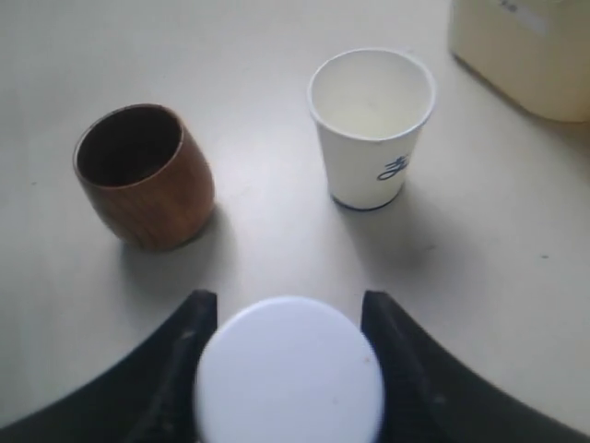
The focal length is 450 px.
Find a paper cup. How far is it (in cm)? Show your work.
Pixel: (371, 97)
Edge pixels: (331, 194), (389, 50)
Span in pixels = sqrt((389 - 331)^2 + (194 - 50)^2) = 155 px
True span: about 9.9 cm
Depth = focal length * true span / span in pixels = 450 * 9.9 / 155 = 28.7 cm
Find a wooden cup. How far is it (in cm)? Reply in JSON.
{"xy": [142, 170], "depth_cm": 32.2}
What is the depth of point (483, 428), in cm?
6.2
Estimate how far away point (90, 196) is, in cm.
26.1
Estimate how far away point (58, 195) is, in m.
0.359
